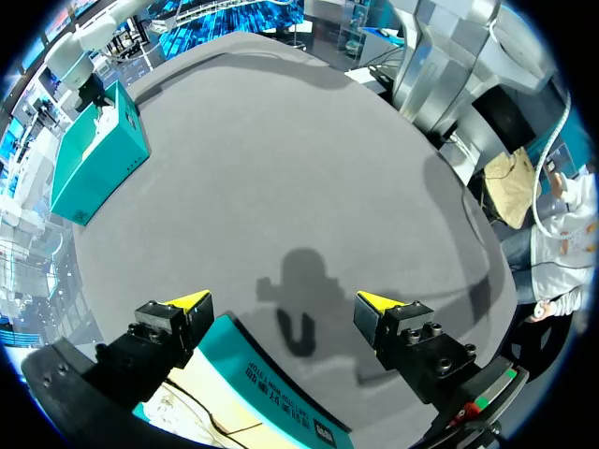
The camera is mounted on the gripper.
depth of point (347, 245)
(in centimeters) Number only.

32.9

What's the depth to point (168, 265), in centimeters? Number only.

30.8

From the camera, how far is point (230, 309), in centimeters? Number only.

29.3

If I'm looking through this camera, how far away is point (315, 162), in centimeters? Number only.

37.2

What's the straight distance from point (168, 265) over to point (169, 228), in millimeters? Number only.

70

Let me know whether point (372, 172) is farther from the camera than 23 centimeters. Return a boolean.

True

